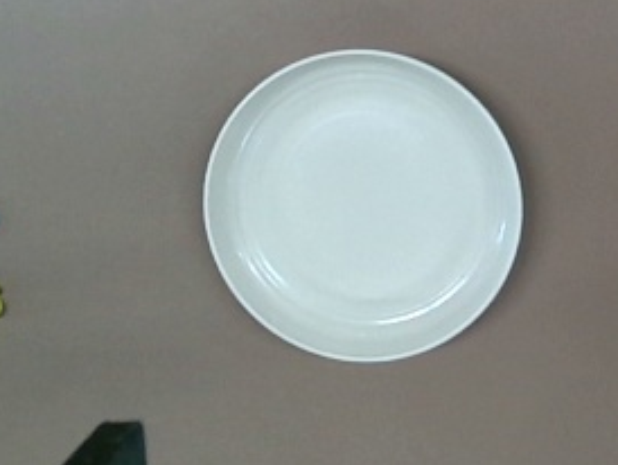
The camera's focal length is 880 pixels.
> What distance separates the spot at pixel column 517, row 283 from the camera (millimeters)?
564 millimeters
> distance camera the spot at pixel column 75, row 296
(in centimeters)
63 centimeters
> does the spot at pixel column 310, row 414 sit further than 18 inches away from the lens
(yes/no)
yes
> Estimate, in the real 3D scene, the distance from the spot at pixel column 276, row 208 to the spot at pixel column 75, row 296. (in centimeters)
16 centimeters
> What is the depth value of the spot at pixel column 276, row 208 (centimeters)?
58 centimeters
